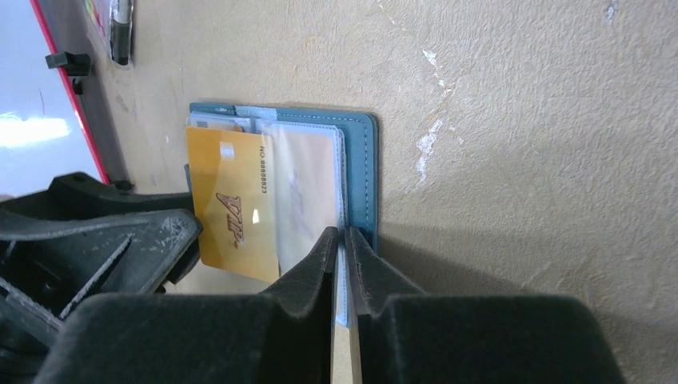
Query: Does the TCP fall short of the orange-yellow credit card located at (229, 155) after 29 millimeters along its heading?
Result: Yes
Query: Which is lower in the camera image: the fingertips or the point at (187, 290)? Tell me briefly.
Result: The point at (187, 290) is lower in the camera image.
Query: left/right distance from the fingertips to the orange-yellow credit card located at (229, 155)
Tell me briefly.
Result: Approximately 58 millimeters left.
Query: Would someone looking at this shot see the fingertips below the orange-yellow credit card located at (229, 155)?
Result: Yes.
